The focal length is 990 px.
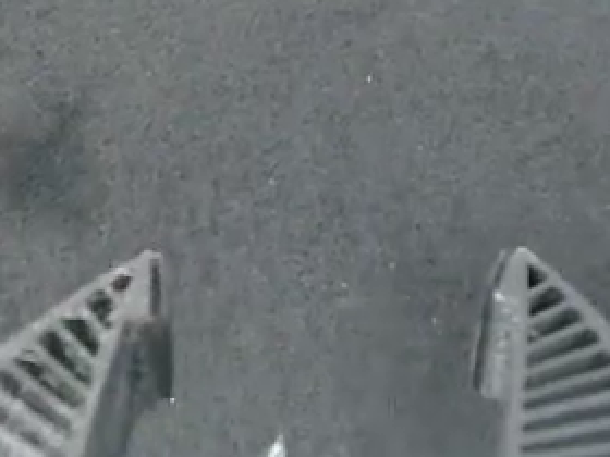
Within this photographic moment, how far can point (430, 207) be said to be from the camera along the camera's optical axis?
0.209 meters

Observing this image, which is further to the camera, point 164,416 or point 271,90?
point 271,90

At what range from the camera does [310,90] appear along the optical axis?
0.733 feet

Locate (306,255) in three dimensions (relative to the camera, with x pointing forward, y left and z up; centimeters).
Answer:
(20.7, 0.0, -0.6)

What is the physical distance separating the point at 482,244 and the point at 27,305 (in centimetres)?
9.6

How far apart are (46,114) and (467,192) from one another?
9.8 cm

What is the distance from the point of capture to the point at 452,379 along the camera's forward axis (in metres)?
0.194

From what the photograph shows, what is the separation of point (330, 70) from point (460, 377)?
0.075 meters

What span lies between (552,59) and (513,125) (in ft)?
0.063

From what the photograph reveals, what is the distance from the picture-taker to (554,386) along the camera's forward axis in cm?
11.0

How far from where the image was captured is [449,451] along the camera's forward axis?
18.9cm

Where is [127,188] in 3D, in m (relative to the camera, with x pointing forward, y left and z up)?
(0.217, 0.039, 0.009)

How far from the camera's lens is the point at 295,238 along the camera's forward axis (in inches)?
8.23

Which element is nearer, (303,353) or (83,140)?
(303,353)

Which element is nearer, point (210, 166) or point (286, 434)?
point (286, 434)

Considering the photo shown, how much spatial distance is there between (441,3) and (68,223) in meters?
0.099

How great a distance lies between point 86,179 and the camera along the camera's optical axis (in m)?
0.219

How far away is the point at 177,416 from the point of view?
0.642 feet

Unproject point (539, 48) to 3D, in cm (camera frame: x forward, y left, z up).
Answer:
(22.3, -5.2, 4.0)

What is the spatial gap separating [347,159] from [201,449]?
0.224 ft

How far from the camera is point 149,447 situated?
0.194 m
